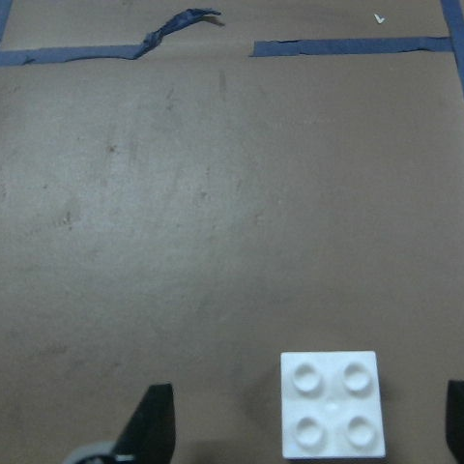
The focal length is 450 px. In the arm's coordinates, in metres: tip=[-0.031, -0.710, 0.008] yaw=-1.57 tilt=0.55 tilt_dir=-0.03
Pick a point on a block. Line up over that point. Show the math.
Block: at (332, 411)
Spot straight below the gripper: (307, 393)
Offset right in the image ≈ 0.006 m
Offset up in the image ≈ -0.007 m
Image right, in the arm's axes = (cos(yaw), sin(yaw)) = (cos(-1.57), sin(-1.57)) = (0.001, -1.000)
Image up, in the arm's axes = (-sin(yaw), cos(yaw)) = (1.000, 0.001)
Move = offset right × image right + offset up × image up = 0.006 × (0.001, -1.000) + (-0.007) × (1.000, 0.001) = (-0.007, -0.006) m
Target = tip + move = (-0.031, -0.710) + (-0.007, -0.006) = (-0.038, -0.716) m
Distance to move = √((-0.007)² + (-0.006)²) = 0.009 m
Lined up before moving (within 0.02 m)? 0.009 < 0.02, so yes
